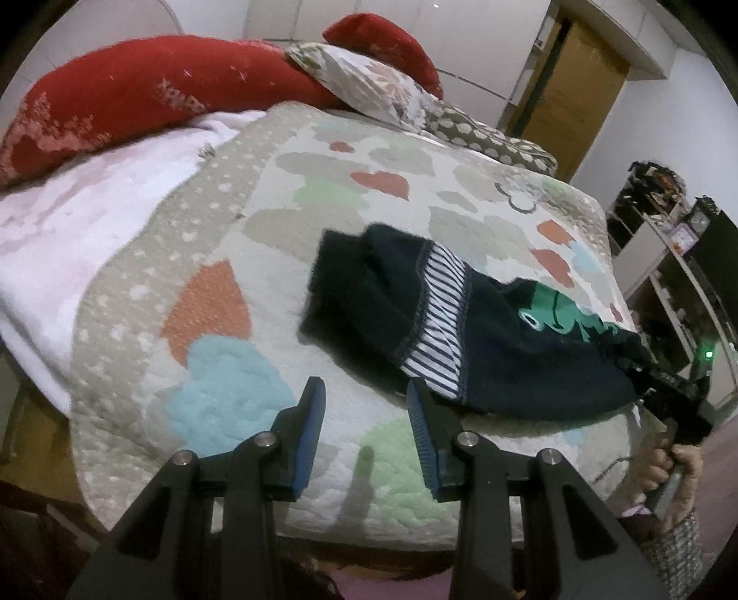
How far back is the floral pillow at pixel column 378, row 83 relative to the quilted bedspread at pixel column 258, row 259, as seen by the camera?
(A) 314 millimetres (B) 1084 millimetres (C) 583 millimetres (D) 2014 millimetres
(A)
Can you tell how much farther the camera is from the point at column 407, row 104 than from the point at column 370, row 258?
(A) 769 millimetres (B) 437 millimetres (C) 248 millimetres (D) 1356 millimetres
(B)
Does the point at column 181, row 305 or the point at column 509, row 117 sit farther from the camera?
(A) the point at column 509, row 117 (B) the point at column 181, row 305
(A)
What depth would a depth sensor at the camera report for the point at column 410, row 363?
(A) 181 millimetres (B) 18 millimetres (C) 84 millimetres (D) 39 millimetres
(A)
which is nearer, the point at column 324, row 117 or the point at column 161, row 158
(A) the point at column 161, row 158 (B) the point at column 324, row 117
(A)
